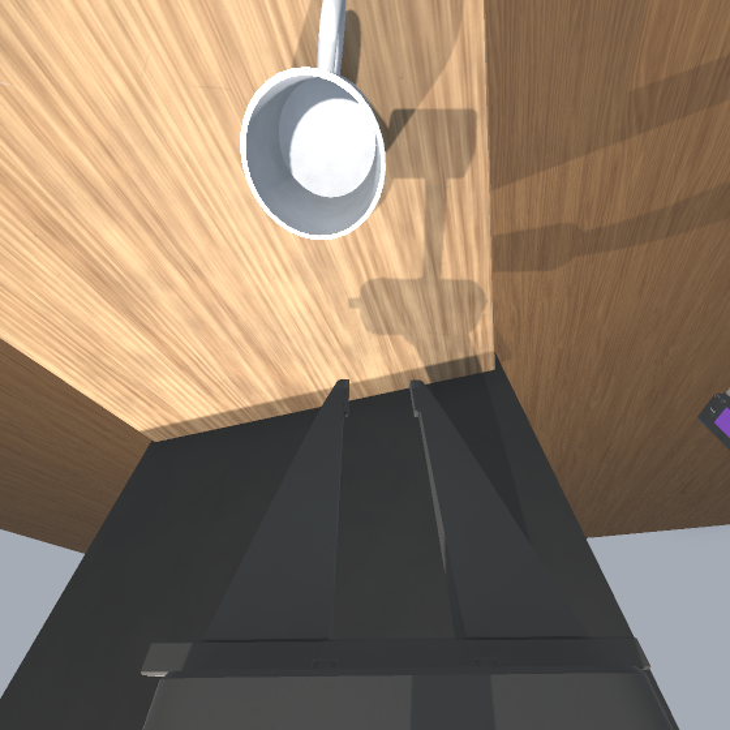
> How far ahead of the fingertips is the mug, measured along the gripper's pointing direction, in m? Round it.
~0.21 metres
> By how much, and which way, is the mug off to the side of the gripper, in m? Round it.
left by 0.05 metres
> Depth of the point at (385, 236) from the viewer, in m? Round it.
~0.31 metres
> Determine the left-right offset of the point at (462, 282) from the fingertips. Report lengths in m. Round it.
right by 0.11 metres
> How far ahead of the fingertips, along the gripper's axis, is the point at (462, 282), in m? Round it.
~0.22 metres
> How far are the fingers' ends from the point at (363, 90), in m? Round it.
~0.24 metres
